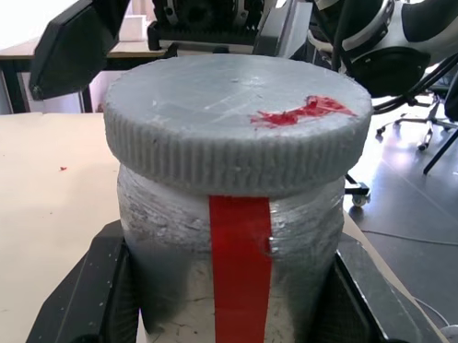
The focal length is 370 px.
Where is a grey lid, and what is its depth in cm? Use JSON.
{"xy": [183, 124], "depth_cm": 5.6}
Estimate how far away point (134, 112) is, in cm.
5.9
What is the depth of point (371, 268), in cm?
6.9
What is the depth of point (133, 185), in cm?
6.5
